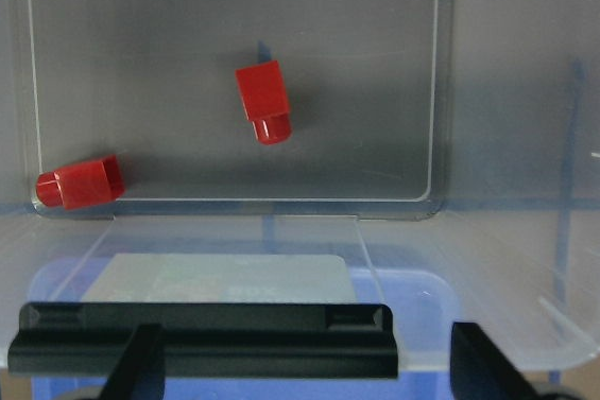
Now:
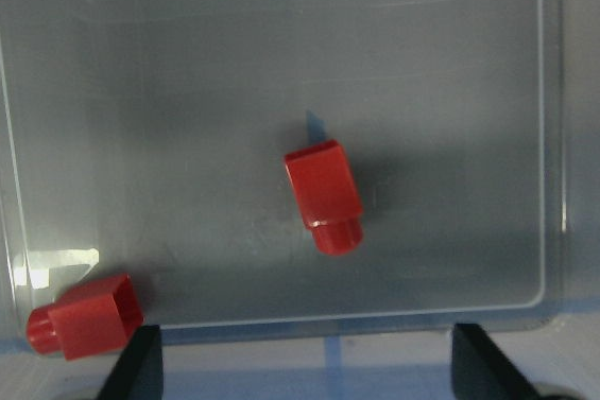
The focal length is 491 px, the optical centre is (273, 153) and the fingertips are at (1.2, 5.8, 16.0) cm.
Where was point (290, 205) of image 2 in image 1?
[240, 110]
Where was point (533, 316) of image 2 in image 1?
[421, 209]
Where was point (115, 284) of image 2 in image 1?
[104, 158]
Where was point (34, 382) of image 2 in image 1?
[38, 232]
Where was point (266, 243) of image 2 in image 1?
[220, 138]
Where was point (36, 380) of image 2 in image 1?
[40, 230]
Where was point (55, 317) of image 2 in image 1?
[59, 176]
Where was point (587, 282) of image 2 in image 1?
[462, 185]
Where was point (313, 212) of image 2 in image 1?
[254, 109]
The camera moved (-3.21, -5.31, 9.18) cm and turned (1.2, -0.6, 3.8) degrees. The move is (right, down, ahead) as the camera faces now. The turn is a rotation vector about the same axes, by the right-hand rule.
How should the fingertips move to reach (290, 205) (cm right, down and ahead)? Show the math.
In image 1: (240, 110)
Lens distortion: small
With the camera's turn undone = (240, 110) rotated by (-1.2, 0.6, -3.8) degrees = (243, 122)
Parallax in y = 122 - 205 = -83 px
Pixels from centre = 122 - 153 = -31 px
Depth = (focal length * move down - pixels from centre * move ahead) / parallax = (491 * (-5.31) - (-31) * 9.18) / (-83) = (-2607.21 - (-284.58)) / (-83) = -2322.63 / (-83) = 28.0 cm
Right of the camera = (x - centre x) * depth / focal length = (290 - 273) * 28.0 / 491 = 1.0 cm
Down from the camera = (y - centre y) * depth / focal length = (205 - 153) * 28.0 / 491 = 3.0 cm
From the fingertips = (right, down, depth) - fingertips = (1.0, 3.0, 28.0) - (1.2, 5.8, 16.0) = (-0.2, -2.8, 12.0) cm
Is that point where the fingertips would close? no
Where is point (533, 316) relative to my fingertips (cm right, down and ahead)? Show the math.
In image 1: (421, 209)
Lens distortion: small
With the camera's turn undone = (421, 209) rotated by (-1.2, 0.6, -3.8) degrees = (431, 209)
Parallax in y = 209 - 316 = -107 px
Pixels from centre = 209 - 153 = 56 px
Depth = (focal length * move down - pixels from centre * move ahead) / parallax = (491 * (-5.31) - 56 * 9.18) / (-107) = (-2607.21 - 514.08) / (-107) = -3121.29 / (-107) = 29.2 cm
Right of the camera = (x - centre x) * depth / focal length = (533 - 273) * 29.2 / 491 = 15.5 cm
Down from the camera = (y - centre y) * depth / focal length = (316 - 153) * 29.2 / 491 = 9.7 cm
From the fingertips = (right, down, depth) - fingertips = (15.5, 9.7, 29.2) - (1.2, 5.8, 16.0) = (14.3, 3.9, 13.2) cm
Is that point where the fingertips would close? no
